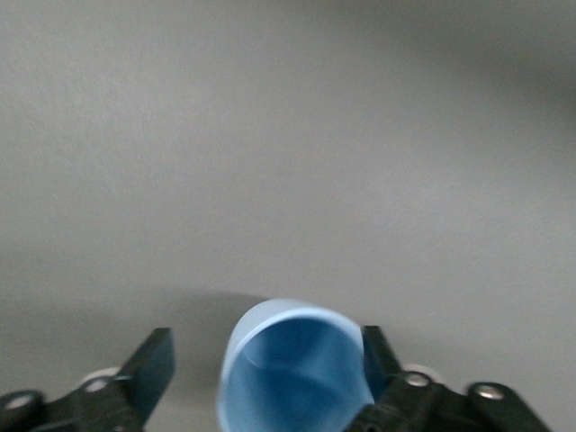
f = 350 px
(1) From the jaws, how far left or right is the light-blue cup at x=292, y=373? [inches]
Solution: 0.5 to the right
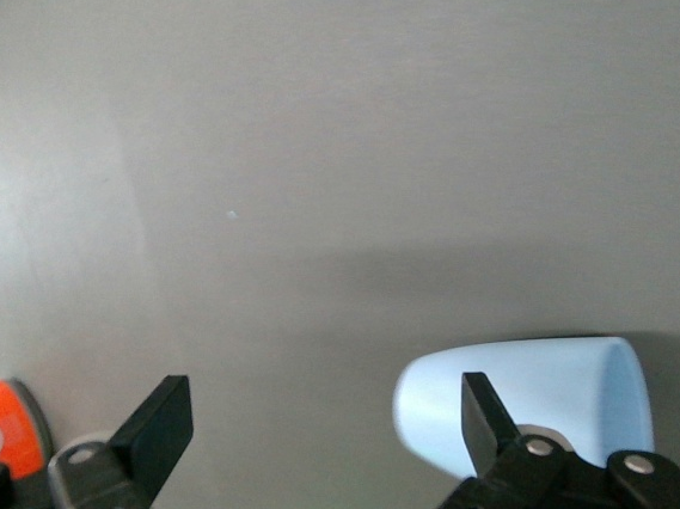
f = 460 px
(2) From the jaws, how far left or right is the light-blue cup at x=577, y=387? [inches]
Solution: 3.9 to the right
